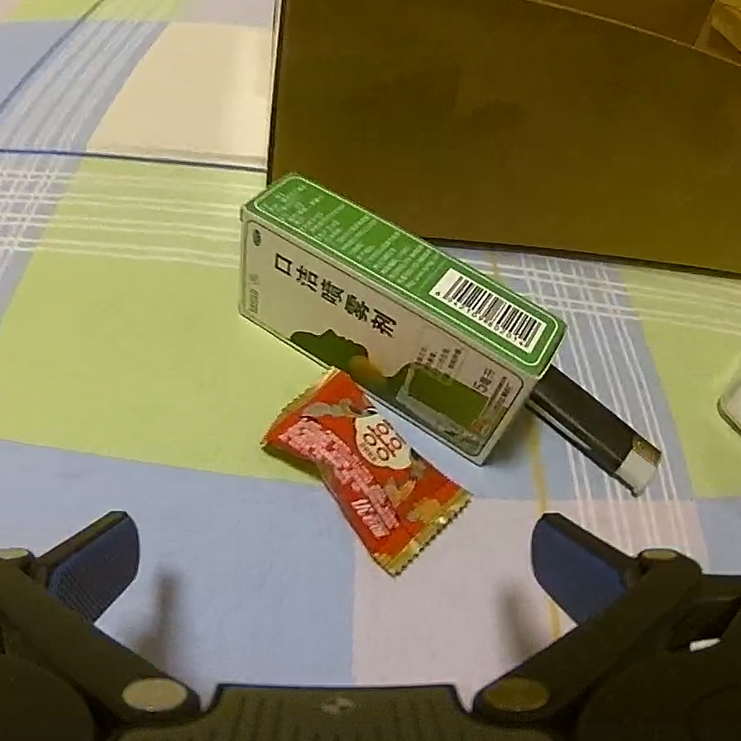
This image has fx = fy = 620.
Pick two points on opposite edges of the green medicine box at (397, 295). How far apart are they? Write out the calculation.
Real size ~ 5.6 cm
Edges: (349, 372), (430, 245)
Size in the image = sqrt((430 - 349)**2 + (372 - 245)**2) = 151 px
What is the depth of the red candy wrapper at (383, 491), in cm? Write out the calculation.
Real size ~ 6.7 cm
Edges: (293, 402), (433, 540)
Size in the image = sqrt((433 - 293)**2 + (540 - 402)**2) = 197 px
Distance = focal length * real size / size in the image = 620 * 6.7 / 197 = 21.1 cm
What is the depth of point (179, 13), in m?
0.404
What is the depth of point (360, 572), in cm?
19.4
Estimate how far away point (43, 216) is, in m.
0.267
